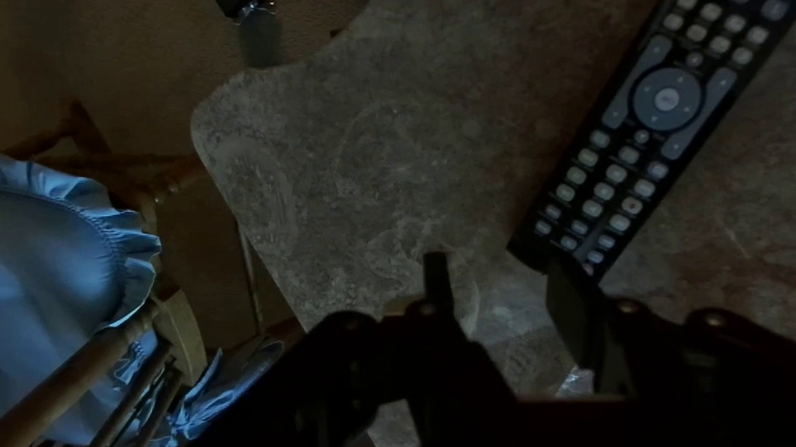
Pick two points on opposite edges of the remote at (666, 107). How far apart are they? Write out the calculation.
Physical span ≈ 4.7 cm
Endpoints: (616, 70), (708, 138)
Apparent span = √((708 − 616)² + (138 − 70)²) = 114 px
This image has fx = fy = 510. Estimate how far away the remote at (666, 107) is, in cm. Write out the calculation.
Distance = focal length × physical span / apparent span = 510 × 4.7 / 114 = 21.0 cm
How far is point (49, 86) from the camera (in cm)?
100.4
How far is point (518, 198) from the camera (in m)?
0.269
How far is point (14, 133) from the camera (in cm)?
106.8
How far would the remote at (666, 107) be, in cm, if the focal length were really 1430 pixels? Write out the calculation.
Distance = focal length × physical span / apparent span = 1430 × 4.7 / 114 = 59.0 cm
